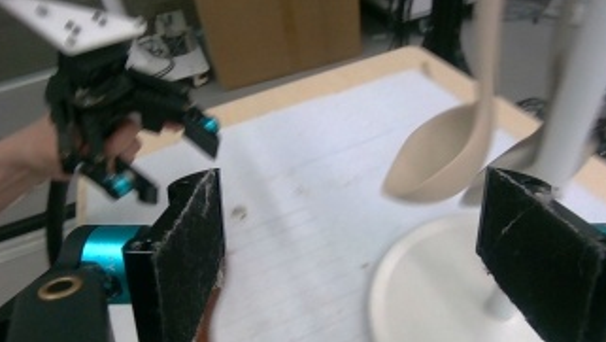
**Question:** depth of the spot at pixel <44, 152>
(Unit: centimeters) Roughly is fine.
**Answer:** Around 37 cm.

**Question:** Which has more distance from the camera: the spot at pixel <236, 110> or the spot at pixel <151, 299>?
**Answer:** The spot at pixel <236, 110>.

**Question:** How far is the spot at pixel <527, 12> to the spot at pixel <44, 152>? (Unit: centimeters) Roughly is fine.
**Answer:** Around 256 cm.

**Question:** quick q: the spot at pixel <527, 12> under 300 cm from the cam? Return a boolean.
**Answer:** True

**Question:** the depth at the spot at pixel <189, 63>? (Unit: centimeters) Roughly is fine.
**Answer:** Around 208 cm.

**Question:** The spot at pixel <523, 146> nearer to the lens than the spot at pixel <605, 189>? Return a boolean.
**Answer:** True

